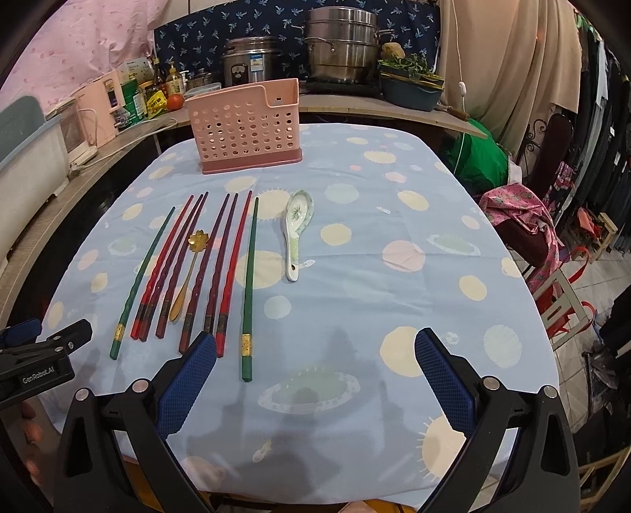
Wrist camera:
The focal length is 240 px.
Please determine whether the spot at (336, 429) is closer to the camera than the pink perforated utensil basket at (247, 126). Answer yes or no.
Yes
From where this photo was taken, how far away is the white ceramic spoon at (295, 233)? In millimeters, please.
Estimated at 272 mm.
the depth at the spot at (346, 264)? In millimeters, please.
It's 246 mm away.
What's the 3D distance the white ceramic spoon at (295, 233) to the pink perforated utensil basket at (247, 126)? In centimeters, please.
That's roughly 21.6 cm.
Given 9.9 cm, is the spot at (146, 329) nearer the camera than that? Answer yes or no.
No
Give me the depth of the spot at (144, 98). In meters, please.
Depth: 0.679 m.
